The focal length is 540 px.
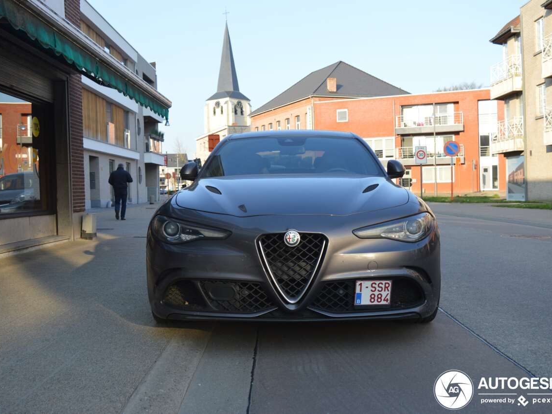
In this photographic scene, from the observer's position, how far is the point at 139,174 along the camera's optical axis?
126 feet

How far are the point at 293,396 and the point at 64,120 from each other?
790cm

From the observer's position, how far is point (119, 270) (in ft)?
20.8

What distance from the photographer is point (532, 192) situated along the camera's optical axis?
25116 mm

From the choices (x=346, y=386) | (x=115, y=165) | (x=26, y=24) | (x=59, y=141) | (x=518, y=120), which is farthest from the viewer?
(x=115, y=165)

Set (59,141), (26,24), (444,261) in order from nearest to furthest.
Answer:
(26,24) < (444,261) < (59,141)

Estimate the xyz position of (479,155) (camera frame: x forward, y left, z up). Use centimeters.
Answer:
(5372, -2029, 508)

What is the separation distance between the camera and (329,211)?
3.28m

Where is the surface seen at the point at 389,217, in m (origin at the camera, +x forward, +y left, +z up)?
(3.31, -0.70, -0.06)

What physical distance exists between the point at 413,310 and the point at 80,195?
779 cm

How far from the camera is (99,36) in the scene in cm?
2952

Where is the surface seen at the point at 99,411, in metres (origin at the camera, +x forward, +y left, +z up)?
(2.42, 0.79, -0.92)

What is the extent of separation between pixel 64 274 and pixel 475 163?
52.6 m

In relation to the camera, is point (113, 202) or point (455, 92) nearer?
point (113, 202)

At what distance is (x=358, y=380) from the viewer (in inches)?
111

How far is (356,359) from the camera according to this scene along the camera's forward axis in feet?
10.4

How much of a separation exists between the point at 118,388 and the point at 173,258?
33.0 inches

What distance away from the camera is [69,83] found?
9372 millimetres

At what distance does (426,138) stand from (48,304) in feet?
180

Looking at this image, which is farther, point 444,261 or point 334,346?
point 444,261

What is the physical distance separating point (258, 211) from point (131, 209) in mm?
23766

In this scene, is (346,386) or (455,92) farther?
(455,92)

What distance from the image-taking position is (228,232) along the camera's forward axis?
3.21m
